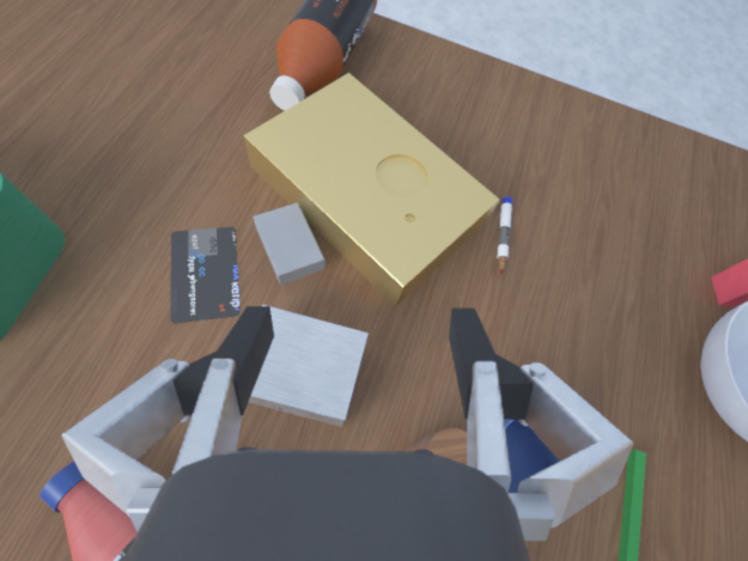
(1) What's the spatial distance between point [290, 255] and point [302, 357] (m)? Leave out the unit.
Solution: 0.10
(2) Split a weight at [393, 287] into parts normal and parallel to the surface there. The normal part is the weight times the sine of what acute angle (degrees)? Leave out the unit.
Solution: 0
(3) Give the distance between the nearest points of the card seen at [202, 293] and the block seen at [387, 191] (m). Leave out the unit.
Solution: 0.05
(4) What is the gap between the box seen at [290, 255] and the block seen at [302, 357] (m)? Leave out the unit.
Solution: 0.04
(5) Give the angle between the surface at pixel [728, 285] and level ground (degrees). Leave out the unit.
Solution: 90
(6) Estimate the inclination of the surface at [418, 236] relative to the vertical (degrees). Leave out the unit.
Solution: 90
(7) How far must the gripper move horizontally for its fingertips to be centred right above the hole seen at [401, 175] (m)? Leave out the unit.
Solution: 0.20
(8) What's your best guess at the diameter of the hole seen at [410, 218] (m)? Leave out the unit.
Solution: 0.01
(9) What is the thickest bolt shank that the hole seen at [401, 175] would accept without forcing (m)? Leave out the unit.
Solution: 0.05
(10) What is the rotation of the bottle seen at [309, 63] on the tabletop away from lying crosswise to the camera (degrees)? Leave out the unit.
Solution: 71
